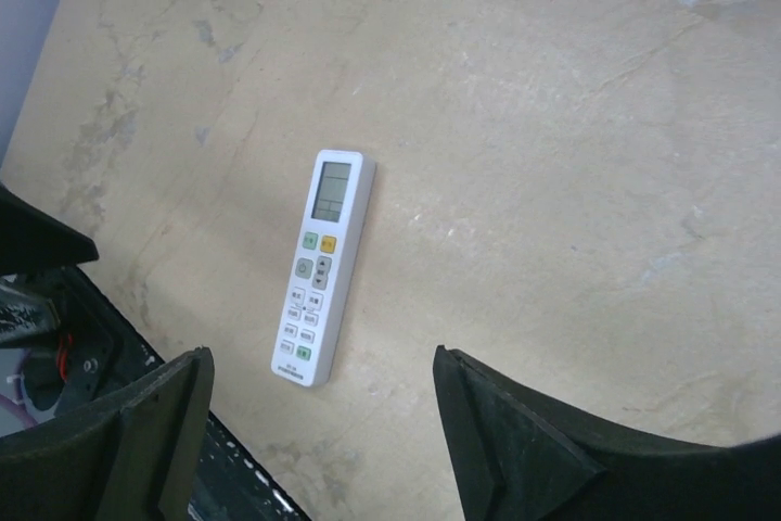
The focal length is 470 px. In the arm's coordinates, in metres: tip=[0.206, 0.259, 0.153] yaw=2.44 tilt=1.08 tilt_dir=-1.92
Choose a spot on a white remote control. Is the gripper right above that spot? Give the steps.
White remote control: pixel (345, 170)
Where the gripper would land: (461, 346)
Gap right in the image ≈ -0.060 m
Gap up in the image ≈ 0.108 m
Image right, in the arm's axes = (cos(yaw), sin(yaw)) = (cos(2.44), sin(2.44)) = (-0.764, 0.645)
Image up, in the arm's axes = (-sin(yaw), cos(yaw)) = (-0.645, -0.764)
Move = gap right * image right + gap up * image up = -0.060 * (-0.764, 0.645) + 0.108 * (-0.645, -0.764) = (-0.024, -0.121) m
New position = tip + move = (0.206, 0.259) + (-0.024, -0.121) = (0.182, 0.138) m
Length of the move = sqrt((-0.024)^2 + (-0.121)^2) = 0.123 m
Lined up (within 0.02 m)? 0.123 >= 0.02, so no
